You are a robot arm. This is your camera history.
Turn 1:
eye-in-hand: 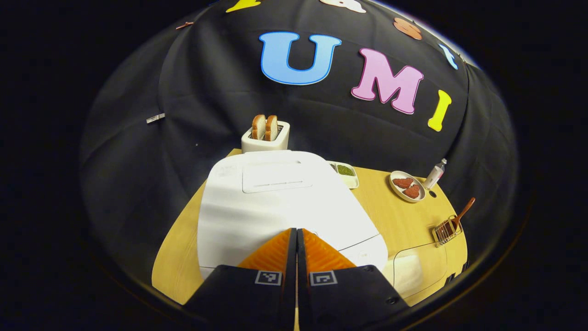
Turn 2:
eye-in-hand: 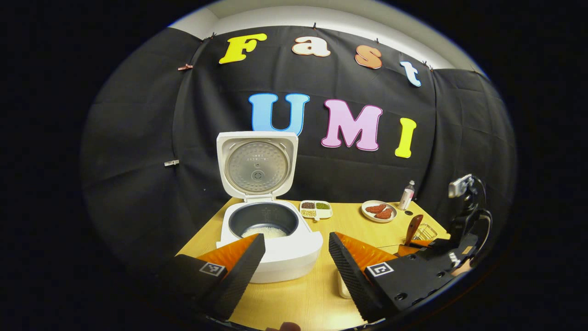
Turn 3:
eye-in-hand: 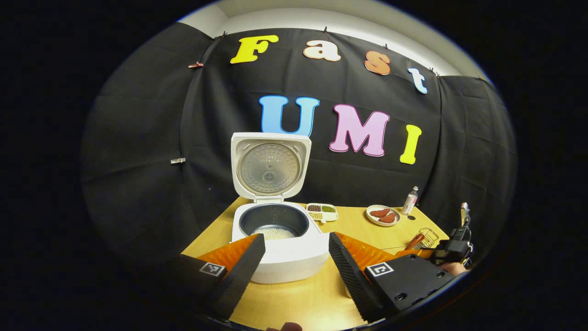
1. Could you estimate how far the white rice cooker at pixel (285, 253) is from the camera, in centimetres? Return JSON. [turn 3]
{"estimate_cm": 24.2}
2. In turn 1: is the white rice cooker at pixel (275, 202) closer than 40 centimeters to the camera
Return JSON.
{"estimate": true}
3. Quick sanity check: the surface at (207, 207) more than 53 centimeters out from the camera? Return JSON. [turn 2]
{"estimate": true}
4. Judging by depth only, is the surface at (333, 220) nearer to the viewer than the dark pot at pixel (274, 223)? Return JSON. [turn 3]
{"estimate": false}
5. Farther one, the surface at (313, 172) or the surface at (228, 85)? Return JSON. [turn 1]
{"estimate": "surface at (228, 85)"}
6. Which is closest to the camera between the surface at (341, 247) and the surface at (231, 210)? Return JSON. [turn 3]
{"estimate": "surface at (341, 247)"}
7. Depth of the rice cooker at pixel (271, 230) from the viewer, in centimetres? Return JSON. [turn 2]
{"estimate_cm": 47.7}
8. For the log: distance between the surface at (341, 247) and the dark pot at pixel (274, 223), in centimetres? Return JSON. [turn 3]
{"estimate_cm": 44.6}
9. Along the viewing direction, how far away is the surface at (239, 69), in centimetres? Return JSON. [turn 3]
{"estimate_cm": 66.2}
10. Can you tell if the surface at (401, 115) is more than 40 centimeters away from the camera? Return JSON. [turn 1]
{"estimate": true}
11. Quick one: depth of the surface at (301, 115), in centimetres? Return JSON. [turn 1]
{"estimate_cm": 56.5}
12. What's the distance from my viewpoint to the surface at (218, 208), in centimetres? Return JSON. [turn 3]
{"estimate_cm": 87.5}
